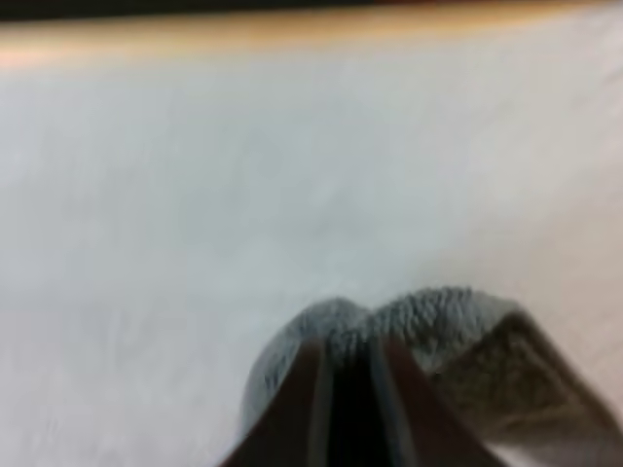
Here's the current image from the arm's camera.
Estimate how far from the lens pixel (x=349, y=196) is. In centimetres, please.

47.7 centimetres, roughly.

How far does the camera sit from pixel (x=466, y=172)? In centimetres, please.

Around 46.5 centimetres.

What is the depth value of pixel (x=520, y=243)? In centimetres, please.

About 43.9 centimetres from the camera.

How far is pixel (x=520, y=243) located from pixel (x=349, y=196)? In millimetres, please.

The distance is about 135 millimetres.

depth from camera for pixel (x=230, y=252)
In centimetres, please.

Somewhere near 47.8 centimetres.

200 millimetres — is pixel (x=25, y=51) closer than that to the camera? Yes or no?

No

